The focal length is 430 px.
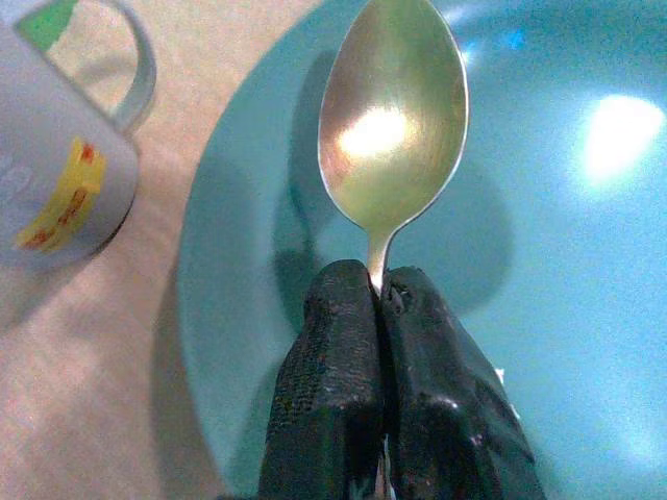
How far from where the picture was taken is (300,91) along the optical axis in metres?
0.144

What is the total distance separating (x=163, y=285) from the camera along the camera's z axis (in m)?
0.150

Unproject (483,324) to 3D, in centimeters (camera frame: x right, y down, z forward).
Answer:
(4.2, 2.2, 12.3)

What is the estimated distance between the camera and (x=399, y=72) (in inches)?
4.39

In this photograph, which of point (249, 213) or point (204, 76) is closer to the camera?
point (249, 213)

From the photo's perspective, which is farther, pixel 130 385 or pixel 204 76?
pixel 204 76

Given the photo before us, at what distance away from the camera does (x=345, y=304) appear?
7.6 centimetres

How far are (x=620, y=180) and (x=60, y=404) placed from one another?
0.194 m

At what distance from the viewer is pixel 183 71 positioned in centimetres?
19.3

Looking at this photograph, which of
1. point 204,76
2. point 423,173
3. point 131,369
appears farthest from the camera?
point 204,76

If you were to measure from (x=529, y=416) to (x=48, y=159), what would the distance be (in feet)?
0.510

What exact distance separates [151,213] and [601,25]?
0.168 m

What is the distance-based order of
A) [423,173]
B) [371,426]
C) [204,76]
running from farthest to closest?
[204,76] > [423,173] > [371,426]

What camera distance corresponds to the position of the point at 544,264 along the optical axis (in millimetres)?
127

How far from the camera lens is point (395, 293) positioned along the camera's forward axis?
0.263 feet

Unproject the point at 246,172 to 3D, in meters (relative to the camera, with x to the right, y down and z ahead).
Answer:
(-0.029, -0.025, 0.136)

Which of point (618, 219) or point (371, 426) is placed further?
point (618, 219)

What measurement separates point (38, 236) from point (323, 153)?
0.097 meters

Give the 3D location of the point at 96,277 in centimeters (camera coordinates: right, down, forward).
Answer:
(-9.1, 1.0, 16.0)

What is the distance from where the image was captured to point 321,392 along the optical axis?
6.1cm

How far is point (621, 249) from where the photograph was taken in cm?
12.2

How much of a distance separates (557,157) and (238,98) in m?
0.105

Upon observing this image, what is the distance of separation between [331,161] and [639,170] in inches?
3.63
